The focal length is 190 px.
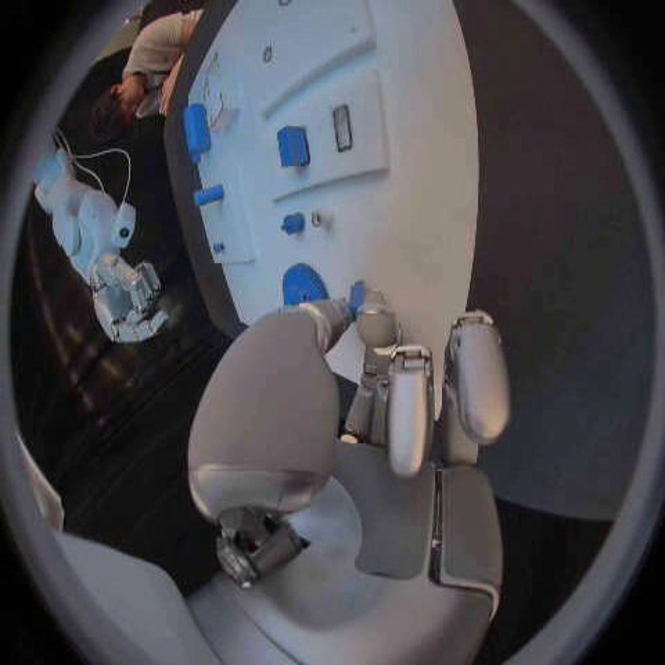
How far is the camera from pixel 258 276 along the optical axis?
0.791 ft

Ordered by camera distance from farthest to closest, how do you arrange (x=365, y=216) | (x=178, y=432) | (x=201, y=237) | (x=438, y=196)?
1. (x=178, y=432)
2. (x=201, y=237)
3. (x=365, y=216)
4. (x=438, y=196)

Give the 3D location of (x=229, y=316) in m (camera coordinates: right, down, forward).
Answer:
(-0.266, -0.032, 0.418)

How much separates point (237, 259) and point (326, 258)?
0.523 ft

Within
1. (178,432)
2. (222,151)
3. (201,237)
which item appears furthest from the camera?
(178,432)

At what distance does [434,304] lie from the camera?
0.12 metres

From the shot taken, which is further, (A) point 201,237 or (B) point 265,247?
(A) point 201,237

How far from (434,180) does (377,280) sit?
2.71 inches

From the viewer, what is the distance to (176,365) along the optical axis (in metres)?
0.85

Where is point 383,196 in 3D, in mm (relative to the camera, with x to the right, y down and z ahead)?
(30, -70, 105)

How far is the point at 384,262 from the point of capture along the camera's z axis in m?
0.12

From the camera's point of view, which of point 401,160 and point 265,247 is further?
point 265,247

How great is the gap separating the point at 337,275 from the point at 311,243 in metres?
0.03

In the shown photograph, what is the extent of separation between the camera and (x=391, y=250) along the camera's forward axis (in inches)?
4.66

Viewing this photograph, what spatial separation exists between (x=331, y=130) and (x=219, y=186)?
17.3 centimetres

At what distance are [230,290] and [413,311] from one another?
13.50 inches

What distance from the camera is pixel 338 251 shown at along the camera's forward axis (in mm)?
145

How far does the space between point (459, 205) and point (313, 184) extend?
0.10m

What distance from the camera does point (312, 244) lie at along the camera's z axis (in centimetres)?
15.9

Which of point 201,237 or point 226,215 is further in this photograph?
point 201,237

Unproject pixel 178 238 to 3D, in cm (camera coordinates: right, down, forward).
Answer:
(-52.6, -25.0, 45.6)

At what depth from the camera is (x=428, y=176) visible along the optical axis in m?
0.08

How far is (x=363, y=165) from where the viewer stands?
0.10 metres
